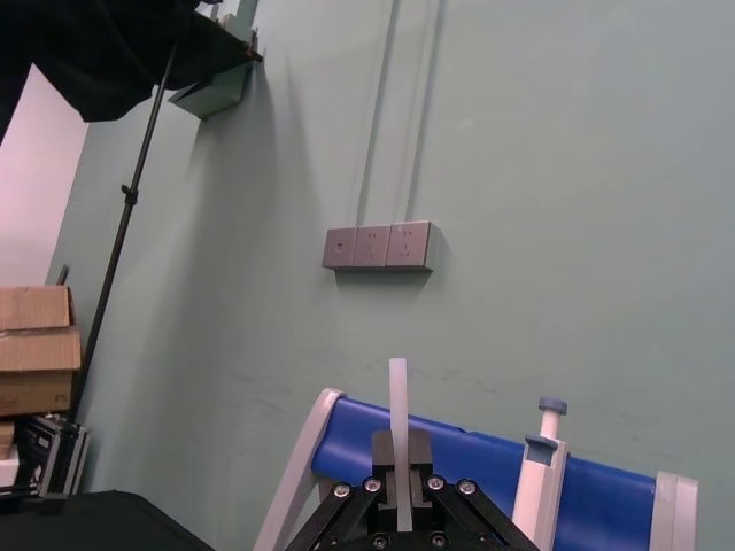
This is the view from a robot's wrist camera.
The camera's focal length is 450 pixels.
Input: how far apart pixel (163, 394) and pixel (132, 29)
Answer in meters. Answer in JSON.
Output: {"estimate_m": 1.01}
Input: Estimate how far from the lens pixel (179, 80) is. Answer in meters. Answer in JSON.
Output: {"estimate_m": 1.33}
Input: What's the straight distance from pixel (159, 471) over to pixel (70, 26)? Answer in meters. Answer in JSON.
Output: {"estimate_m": 1.19}
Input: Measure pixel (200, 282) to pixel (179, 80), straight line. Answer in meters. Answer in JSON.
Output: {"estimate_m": 0.60}
